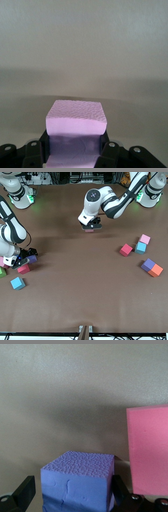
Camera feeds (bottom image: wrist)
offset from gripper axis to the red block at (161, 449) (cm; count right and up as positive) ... 6.1, 5.5
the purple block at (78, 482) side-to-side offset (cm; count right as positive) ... 0.7
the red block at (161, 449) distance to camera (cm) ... 8.8
